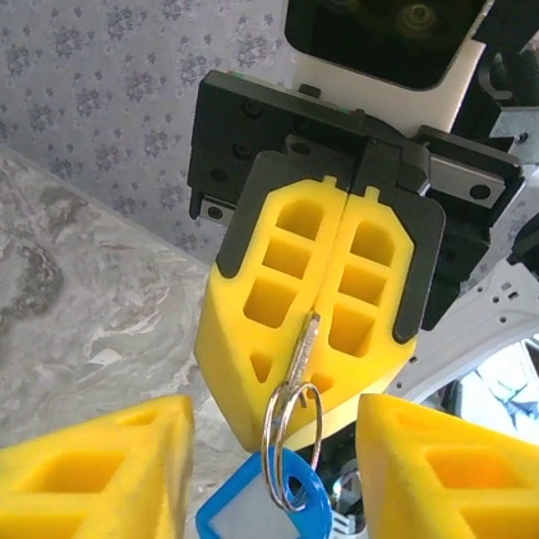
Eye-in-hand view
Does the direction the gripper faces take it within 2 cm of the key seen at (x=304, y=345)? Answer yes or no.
Yes
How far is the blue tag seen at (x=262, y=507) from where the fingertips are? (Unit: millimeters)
Something like 26 mm.
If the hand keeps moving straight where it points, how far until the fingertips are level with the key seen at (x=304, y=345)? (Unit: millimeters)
Close to 17 mm.
